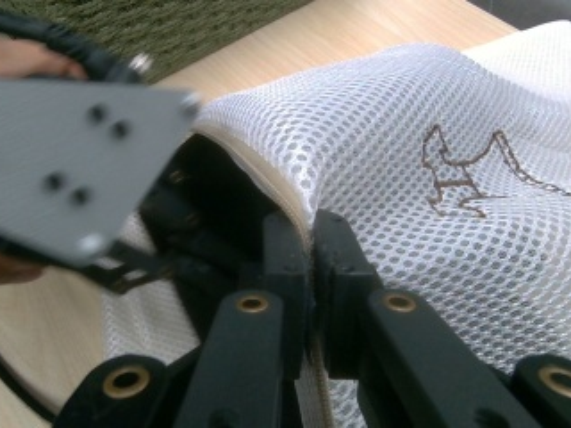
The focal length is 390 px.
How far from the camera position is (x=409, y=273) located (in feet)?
0.45

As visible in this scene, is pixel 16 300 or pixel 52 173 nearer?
pixel 52 173

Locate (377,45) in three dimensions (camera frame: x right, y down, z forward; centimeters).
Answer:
(9.0, -16.6, 38.4)

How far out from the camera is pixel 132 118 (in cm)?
10.7

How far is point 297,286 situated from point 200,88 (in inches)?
11.65

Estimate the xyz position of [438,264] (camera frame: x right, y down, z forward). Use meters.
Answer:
(0.054, 0.018, 0.141)

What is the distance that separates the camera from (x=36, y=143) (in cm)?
9.2

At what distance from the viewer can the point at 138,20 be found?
0.927 feet

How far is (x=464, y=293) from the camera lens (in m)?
0.14

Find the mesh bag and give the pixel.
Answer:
[459,179]

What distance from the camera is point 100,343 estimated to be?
224 mm

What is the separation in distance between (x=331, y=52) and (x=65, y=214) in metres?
0.33

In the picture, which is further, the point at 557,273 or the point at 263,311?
the point at 557,273

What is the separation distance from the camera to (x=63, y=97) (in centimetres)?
9.5

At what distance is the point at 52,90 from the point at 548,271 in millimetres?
179

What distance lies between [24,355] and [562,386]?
257mm

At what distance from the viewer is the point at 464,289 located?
0.464 feet

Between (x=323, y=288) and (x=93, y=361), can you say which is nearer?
(x=323, y=288)
